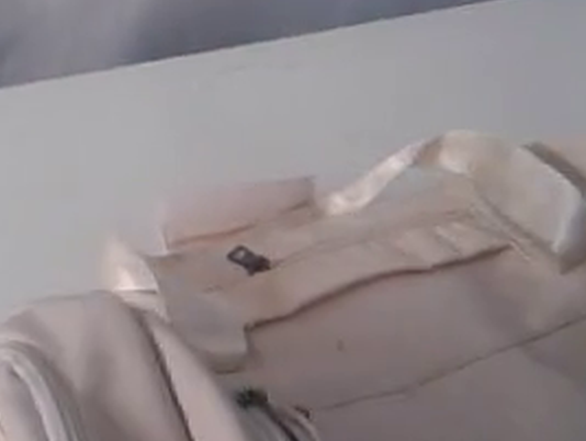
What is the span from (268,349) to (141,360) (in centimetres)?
16.6

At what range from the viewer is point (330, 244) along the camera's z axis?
0.605m

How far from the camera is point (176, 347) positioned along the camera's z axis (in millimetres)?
386

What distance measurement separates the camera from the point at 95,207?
0.692 meters

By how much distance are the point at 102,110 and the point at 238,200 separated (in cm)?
15.8

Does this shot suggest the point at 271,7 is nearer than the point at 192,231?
No

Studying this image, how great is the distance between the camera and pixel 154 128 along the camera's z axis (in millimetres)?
766

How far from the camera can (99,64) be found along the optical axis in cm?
88.6

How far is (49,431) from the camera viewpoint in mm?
358

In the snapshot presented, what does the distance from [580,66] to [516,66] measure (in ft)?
0.160

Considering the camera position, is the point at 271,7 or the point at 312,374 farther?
the point at 271,7

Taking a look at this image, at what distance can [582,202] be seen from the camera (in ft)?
1.957

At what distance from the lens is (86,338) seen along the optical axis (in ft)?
1.258

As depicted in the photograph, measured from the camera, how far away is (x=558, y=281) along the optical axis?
595 millimetres

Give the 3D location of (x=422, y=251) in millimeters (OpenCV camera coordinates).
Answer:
(71, 17, 606)

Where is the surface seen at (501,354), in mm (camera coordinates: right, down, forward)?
(103, 67, 553)

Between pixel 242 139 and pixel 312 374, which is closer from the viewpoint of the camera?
pixel 312 374

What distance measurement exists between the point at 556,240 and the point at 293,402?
18.1 cm

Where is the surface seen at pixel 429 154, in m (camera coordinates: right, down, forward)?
(0.083, -0.040, 0.679)

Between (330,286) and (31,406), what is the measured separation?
0.240 m

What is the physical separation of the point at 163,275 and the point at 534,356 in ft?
0.624
